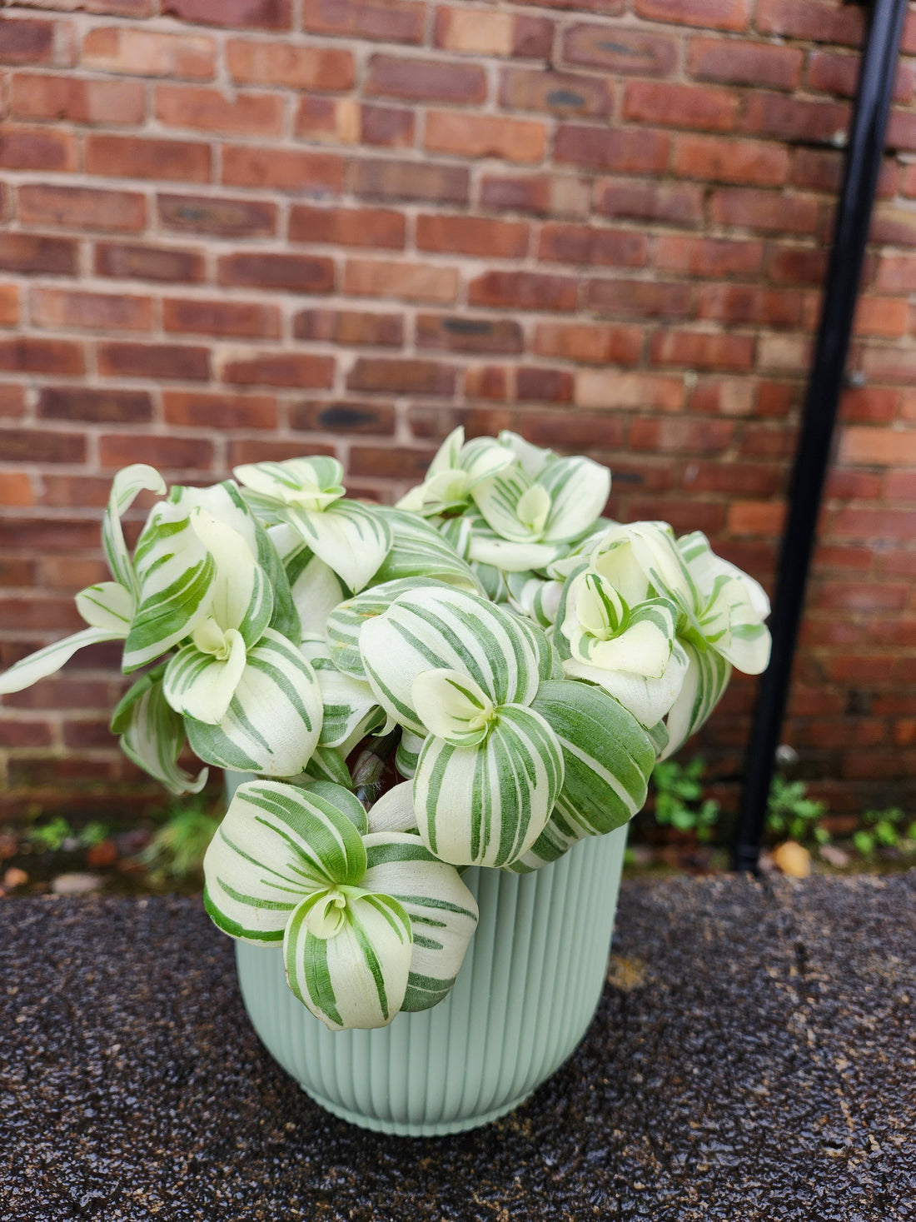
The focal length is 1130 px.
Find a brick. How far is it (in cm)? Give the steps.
Position in the image: (77, 101)
Edge pixels: (10, 94), (146, 105)
Apparent span = sqrt((146 - 10)**2 + (105 - 94)**2) = 136 px
Real span ~ 20.2 cm
Distance = focal length * real span / apparent span = 1130 * 20.2 / 136 = 167.8 cm
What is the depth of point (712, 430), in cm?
192.5
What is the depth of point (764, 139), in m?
1.803
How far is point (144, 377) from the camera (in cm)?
179.8
